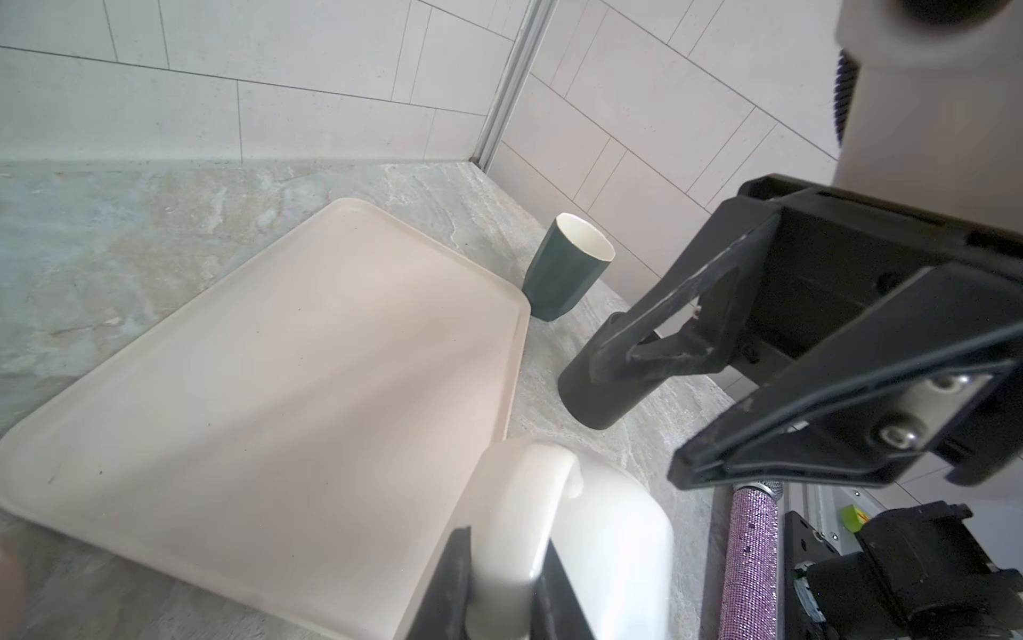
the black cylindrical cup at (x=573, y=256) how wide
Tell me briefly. It measures about 0.075 metres.
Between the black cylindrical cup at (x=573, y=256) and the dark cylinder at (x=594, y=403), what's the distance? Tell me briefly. About 0.154 metres apart.
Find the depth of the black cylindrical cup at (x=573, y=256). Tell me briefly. Looks like 0.404 metres.
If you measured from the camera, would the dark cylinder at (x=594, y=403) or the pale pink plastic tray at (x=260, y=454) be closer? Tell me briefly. Looks like the pale pink plastic tray.
